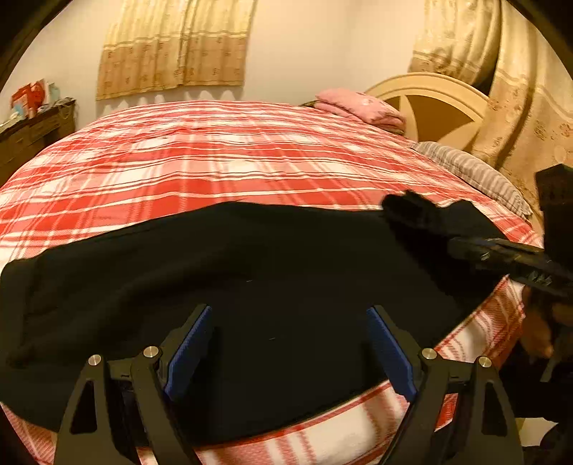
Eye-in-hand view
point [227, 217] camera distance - 16.0 centimetres
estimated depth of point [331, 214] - 19.5 centimetres
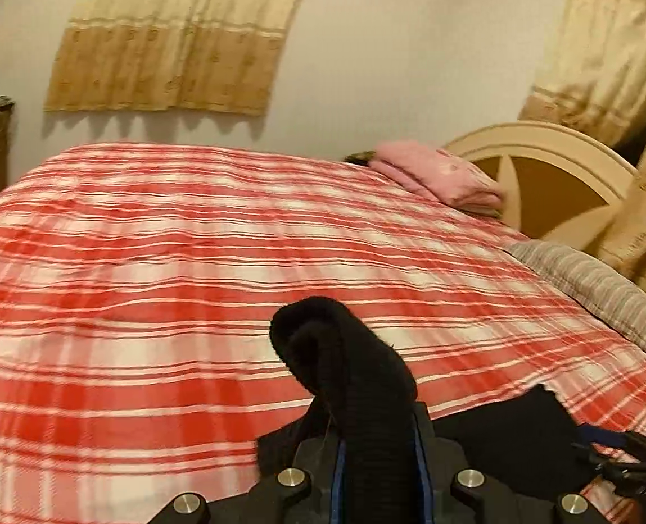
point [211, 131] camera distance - 210.1 centimetres
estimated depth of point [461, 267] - 77.3 centimetres
